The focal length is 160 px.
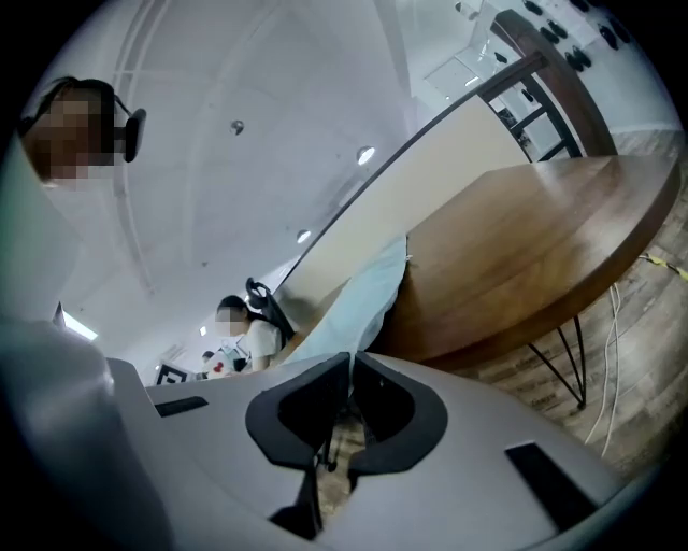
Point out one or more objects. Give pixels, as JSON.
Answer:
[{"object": "cloth", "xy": [350, 314]}]

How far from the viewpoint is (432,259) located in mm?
260

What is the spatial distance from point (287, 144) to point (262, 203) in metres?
1.609

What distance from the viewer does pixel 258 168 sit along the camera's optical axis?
2756mm

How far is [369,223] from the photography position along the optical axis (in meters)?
0.685

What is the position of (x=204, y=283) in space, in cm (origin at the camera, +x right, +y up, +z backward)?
(-386.4, -27.4, -344.5)

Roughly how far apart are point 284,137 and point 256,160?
28.50 inches

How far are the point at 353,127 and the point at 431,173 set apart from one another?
13.660ft

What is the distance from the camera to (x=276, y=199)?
3877mm

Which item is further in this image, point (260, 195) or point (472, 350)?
point (260, 195)

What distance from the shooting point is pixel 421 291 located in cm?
21.5

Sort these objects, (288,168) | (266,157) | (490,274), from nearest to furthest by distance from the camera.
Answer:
1. (490,274)
2. (266,157)
3. (288,168)

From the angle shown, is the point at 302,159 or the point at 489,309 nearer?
the point at 489,309

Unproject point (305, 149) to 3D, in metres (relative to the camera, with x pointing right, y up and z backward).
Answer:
(-1.009, 2.804, -3.070)

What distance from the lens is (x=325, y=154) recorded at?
3534 millimetres

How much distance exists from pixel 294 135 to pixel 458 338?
3.957 metres

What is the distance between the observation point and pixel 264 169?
2.888 meters

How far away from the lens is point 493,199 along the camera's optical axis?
23.3 centimetres
